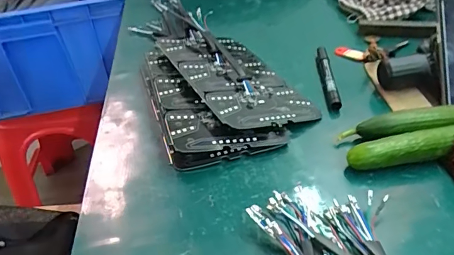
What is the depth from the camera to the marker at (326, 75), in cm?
54.5
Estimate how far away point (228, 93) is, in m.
0.535
